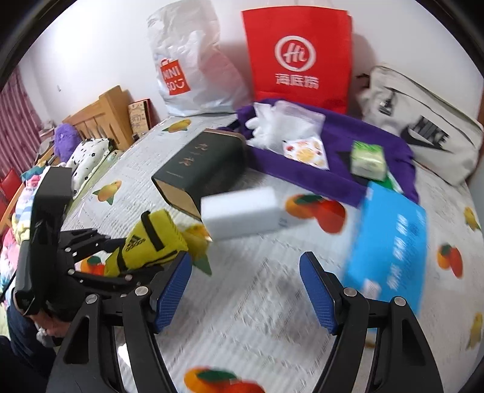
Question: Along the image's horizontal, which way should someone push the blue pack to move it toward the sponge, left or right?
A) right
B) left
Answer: B

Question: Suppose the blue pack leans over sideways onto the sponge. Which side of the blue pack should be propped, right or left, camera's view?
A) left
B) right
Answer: A

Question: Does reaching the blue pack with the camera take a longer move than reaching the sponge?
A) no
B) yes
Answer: A

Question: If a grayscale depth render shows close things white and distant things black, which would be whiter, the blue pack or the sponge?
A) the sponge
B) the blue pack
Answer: B

